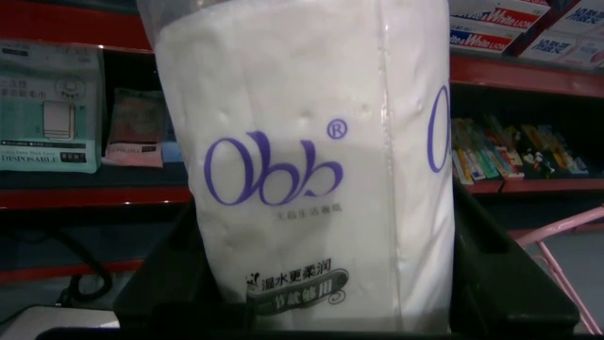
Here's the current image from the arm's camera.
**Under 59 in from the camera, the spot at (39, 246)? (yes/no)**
Yes

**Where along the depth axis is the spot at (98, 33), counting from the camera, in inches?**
12.5 in

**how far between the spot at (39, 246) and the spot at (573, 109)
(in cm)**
176.9 cm

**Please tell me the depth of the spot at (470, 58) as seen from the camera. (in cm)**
45.5 cm

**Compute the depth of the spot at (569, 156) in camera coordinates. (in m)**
1.018 m

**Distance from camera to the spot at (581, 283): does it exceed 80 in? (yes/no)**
No

